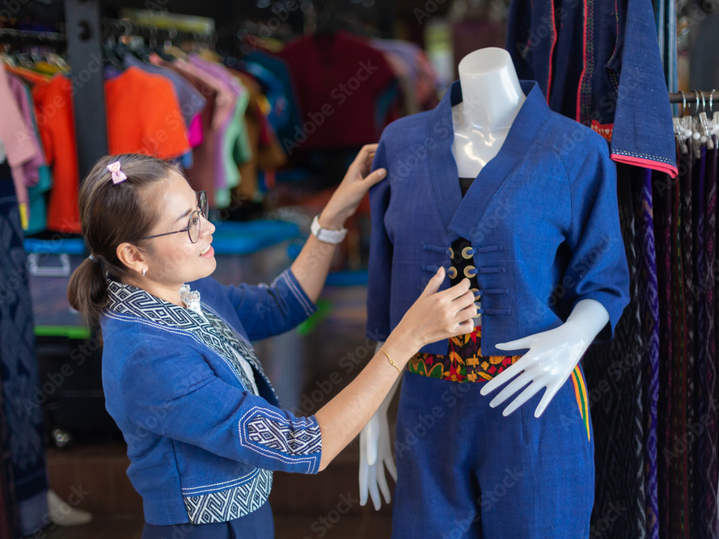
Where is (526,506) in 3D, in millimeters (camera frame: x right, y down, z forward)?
(330, 468, 1308)

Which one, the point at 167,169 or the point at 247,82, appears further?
the point at 247,82

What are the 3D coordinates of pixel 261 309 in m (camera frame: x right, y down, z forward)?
(-0.26, 0.11, 1.76)

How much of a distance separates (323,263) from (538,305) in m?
0.64

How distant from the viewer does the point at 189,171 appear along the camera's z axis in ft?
10.8

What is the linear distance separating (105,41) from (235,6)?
1.13 metres

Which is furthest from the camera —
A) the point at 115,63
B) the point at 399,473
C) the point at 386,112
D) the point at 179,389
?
the point at 386,112

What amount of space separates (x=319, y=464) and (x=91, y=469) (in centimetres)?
186

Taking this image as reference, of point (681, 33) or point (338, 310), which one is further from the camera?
point (338, 310)

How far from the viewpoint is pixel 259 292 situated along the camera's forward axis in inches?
70.4

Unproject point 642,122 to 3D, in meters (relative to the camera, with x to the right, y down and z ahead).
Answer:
(0.62, -0.32, 1.45)

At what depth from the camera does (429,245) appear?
1.39 metres

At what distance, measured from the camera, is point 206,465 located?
52.6 inches

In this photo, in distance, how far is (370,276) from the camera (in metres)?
1.59

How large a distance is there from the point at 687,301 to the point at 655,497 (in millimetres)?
490

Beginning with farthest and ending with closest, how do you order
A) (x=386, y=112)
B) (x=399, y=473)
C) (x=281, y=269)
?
(x=386, y=112)
(x=281, y=269)
(x=399, y=473)

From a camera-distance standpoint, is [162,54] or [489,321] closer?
[489,321]

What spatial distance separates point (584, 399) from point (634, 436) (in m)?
0.33

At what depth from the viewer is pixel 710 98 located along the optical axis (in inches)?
62.8

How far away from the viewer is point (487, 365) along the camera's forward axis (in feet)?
4.49

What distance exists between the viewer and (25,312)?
2.30 meters

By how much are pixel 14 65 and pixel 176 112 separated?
2.55ft

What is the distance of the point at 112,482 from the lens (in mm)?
2734
